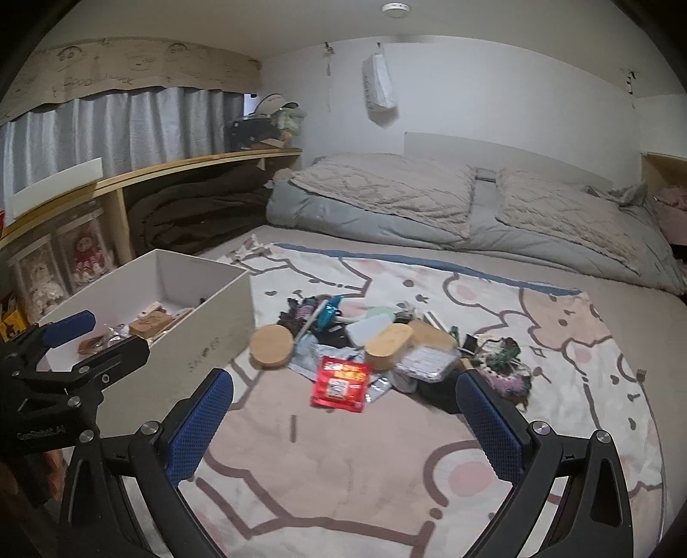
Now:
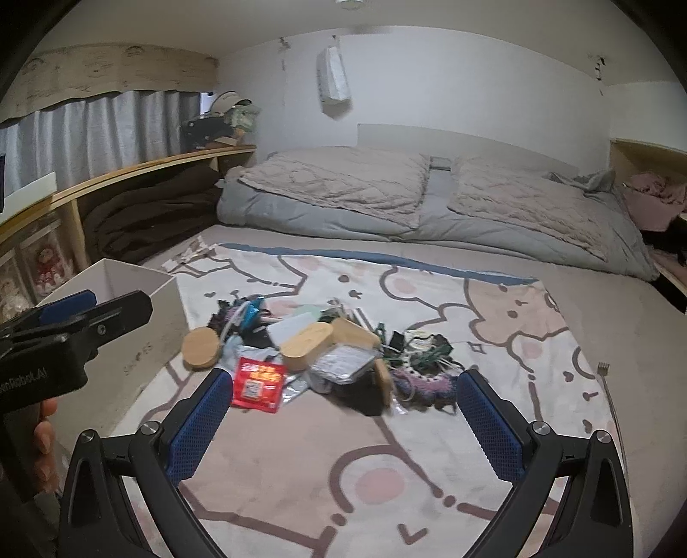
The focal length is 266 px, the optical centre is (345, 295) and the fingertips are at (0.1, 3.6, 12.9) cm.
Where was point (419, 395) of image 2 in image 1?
[498, 393]
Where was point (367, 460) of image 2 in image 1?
[456, 455]
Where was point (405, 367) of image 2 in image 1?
[483, 367]
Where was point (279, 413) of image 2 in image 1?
[365, 412]
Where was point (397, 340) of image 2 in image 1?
[471, 343]
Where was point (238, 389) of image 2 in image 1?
[322, 388]
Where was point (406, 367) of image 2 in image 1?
[484, 367]
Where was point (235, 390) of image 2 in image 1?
[318, 390]
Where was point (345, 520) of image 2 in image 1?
[441, 514]
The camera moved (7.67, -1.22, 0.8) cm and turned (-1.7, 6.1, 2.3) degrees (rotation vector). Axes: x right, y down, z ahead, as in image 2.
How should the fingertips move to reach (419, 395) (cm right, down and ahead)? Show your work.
In image 1: (498, 393)
Lens distortion: too large to triangulate
Depth ≈ 29.2 cm
Right of the camera ≈ 8.8 cm
Down from the camera ≈ 11.8 cm
From the fingertips = (right, down, depth) − fingertips = (8.8, 11.8, 29.2) − (0.1, 3.6, 12.9) = (8.7, 8.2, 16.3) cm
Would the fingertips close on that exact spot? no
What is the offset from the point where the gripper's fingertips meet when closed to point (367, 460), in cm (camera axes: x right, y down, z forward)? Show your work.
In image 1: (456, 455)
Lens distortion: too large to triangulate
Depth ≈ 23.5 cm
Right of the camera ≈ 2.2 cm
Down from the camera ≈ 16.9 cm
From the fingertips = (right, down, depth) − fingertips = (2.2, 16.9, 23.5) − (0.1, 3.6, 12.9) = (2.1, 13.3, 10.6) cm
Would the fingertips close on that exact spot? no
